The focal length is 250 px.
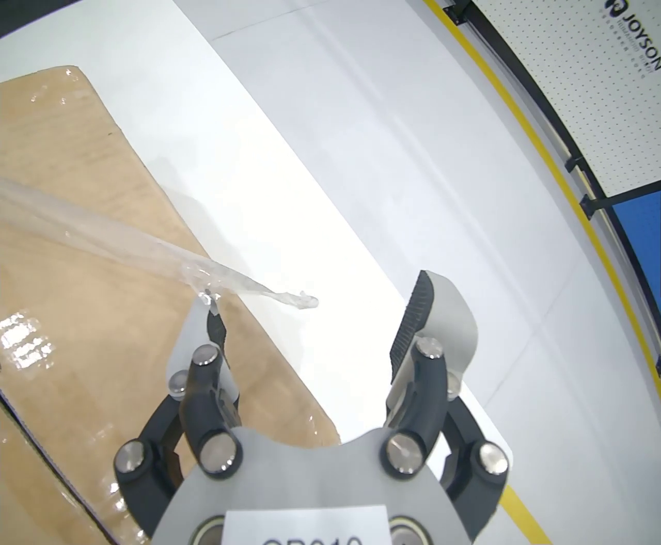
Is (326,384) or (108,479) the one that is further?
(326,384)

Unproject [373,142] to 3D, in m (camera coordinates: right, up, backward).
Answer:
(0.229, 0.585, -1.081)

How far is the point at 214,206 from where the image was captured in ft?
1.039

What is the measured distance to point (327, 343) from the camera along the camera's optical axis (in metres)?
0.334

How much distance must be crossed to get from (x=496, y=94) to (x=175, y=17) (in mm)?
1787

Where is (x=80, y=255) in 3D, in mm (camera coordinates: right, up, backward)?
(-131, 11, -131)

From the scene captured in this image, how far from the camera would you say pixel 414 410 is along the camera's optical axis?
65 mm

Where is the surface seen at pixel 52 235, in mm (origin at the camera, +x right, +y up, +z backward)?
(-143, 22, -125)

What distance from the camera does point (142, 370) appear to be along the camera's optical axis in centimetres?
13.1

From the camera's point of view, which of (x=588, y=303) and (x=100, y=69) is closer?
(x=100, y=69)

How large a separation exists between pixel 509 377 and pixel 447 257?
0.662 m

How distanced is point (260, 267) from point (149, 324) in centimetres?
18.9

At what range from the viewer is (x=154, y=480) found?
65 millimetres

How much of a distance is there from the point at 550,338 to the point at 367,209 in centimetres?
123.6

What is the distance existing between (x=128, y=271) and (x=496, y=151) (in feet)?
5.753

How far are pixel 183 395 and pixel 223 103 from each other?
387 mm

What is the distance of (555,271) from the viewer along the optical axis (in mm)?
1347

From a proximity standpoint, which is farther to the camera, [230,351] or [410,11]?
[410,11]

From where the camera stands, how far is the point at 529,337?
122.8 cm

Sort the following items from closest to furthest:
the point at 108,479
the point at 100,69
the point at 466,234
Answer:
the point at 108,479 → the point at 100,69 → the point at 466,234

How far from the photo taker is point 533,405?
118.9 cm

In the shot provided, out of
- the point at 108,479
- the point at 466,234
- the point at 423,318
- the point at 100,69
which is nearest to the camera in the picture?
the point at 423,318

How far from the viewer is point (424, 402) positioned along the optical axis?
0.066 metres
